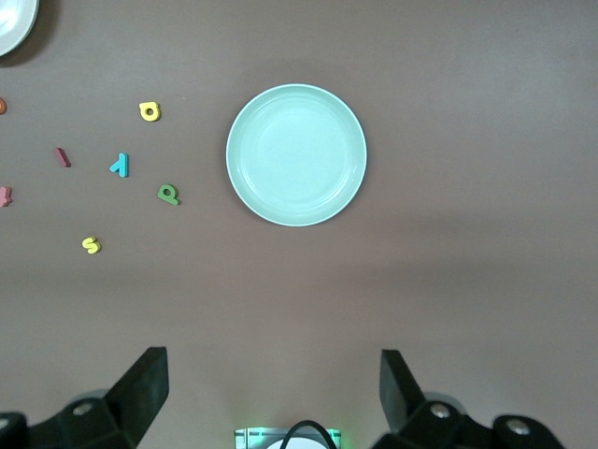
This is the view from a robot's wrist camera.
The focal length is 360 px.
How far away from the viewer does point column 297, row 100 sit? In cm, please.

50.4 cm

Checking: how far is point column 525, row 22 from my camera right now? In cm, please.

49.2 cm

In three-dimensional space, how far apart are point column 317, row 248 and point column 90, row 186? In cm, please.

35.9 cm

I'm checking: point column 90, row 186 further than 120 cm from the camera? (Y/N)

N

